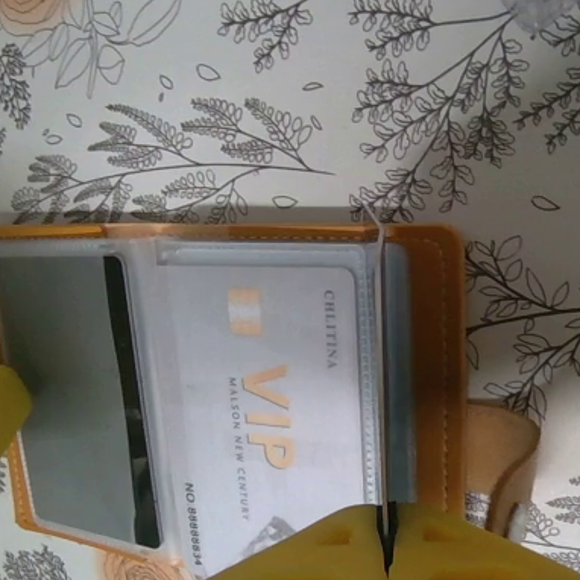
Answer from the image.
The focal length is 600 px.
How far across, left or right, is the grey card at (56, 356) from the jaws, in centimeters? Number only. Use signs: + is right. -9.4
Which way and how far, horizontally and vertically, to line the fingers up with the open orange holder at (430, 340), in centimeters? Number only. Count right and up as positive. 1.0, 1.1
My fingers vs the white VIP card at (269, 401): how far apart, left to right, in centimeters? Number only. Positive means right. -2.7
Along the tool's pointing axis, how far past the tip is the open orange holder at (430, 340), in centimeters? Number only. 4.5
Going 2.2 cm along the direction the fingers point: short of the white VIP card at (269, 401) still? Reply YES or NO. YES
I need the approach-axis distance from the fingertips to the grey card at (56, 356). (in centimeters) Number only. 8.1
